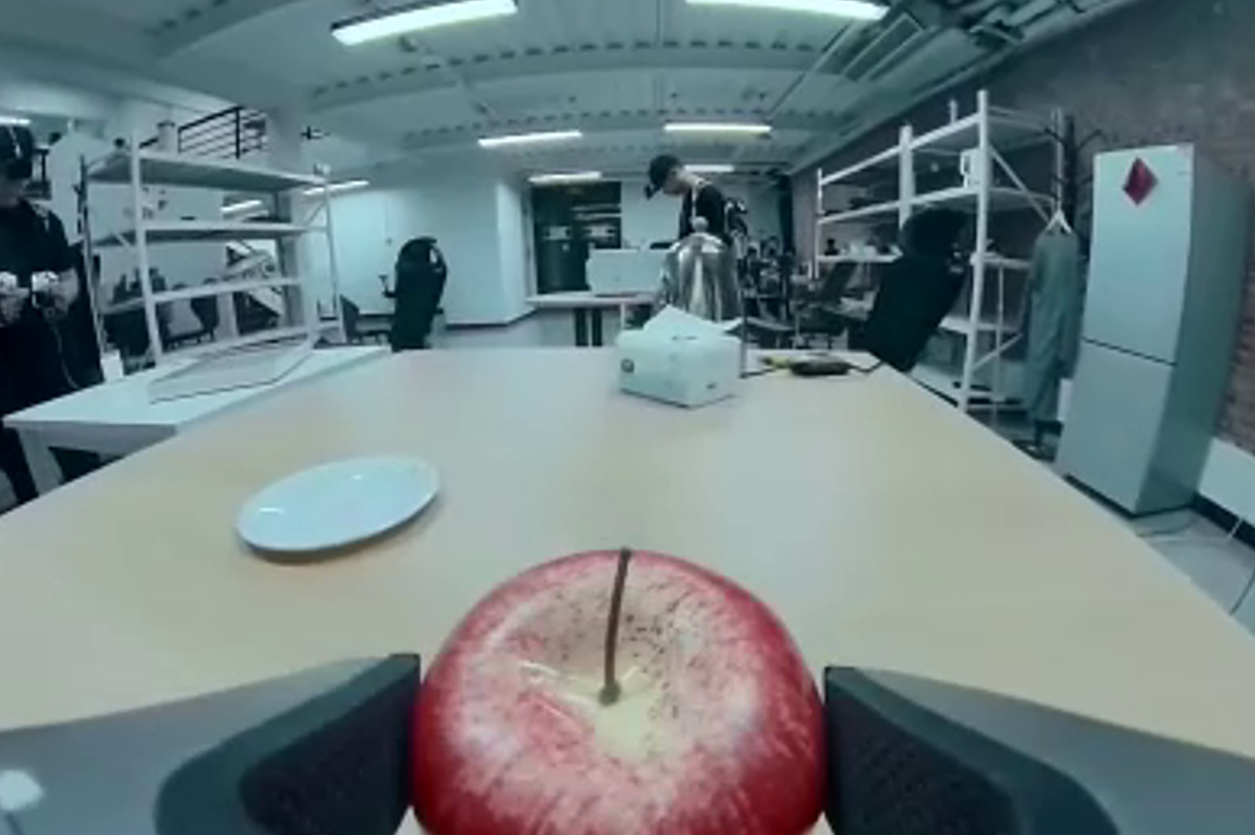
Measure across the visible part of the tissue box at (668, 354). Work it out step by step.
Real size ≈ 16.0 cm
Edges: (615, 342), (738, 372)
Apparent size = √((738 - 615)² + (372 - 342)²) = 127 px
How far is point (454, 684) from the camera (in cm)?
7.3
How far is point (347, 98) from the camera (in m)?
3.593
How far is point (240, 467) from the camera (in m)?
0.422
